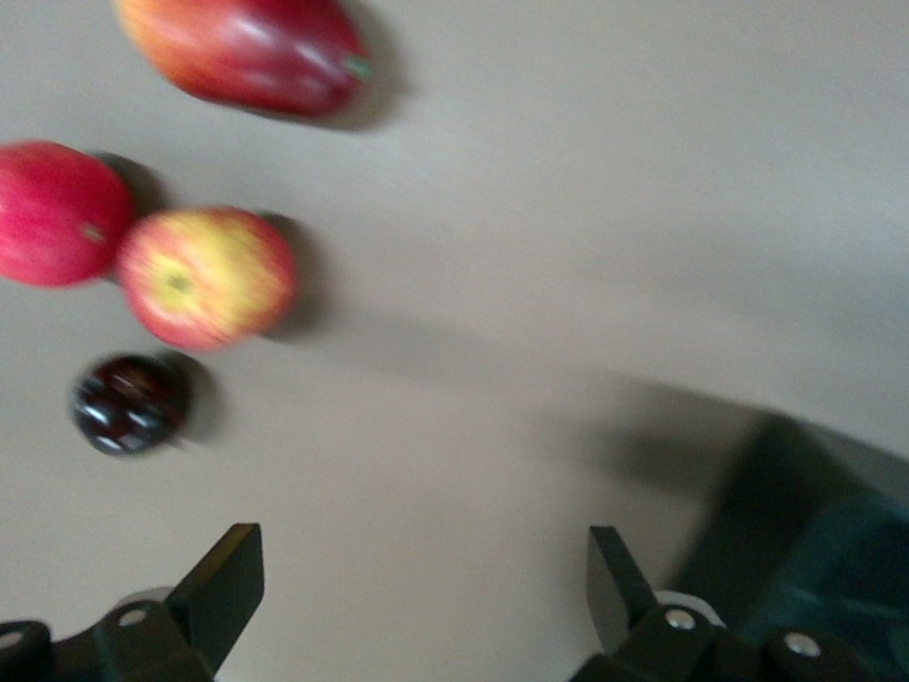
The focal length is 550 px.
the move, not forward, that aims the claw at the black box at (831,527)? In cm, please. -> 13.4 centimeters to the right, 0.1 centimeters up.
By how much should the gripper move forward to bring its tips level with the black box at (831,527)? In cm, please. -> Roughly 1.7 centimeters.
